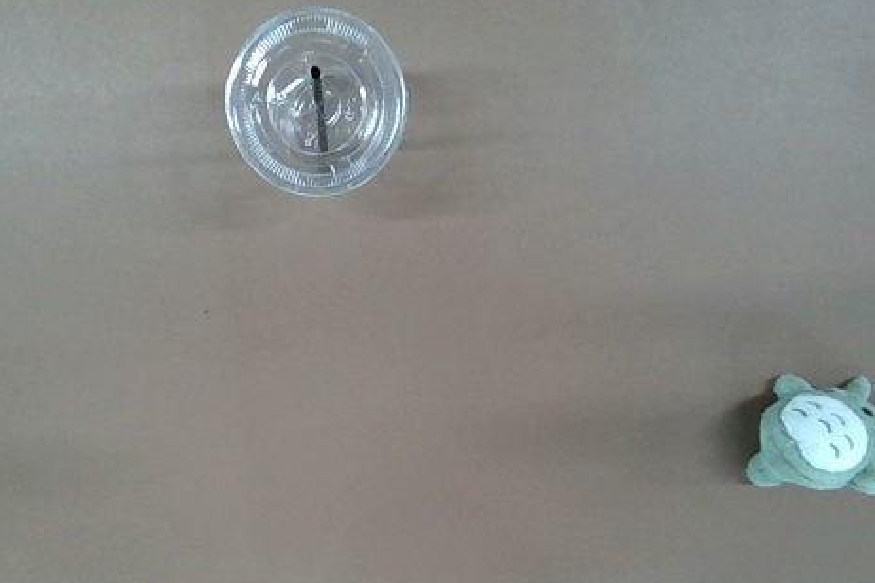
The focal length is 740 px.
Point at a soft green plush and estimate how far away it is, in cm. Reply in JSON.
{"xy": [826, 440], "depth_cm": 53.1}
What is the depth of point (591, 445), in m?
0.603
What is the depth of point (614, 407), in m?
0.595
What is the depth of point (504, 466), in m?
0.608
